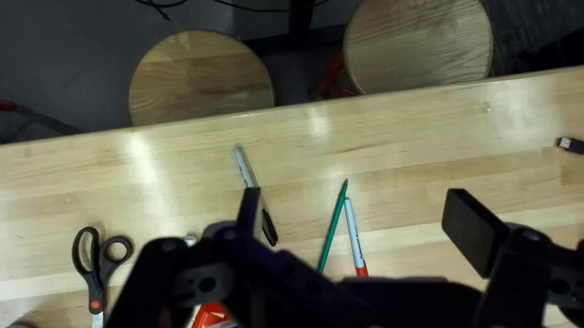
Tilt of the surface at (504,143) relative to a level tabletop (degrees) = 0
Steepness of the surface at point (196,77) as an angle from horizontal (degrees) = 1
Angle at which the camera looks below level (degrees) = 87
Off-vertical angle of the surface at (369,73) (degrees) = 89
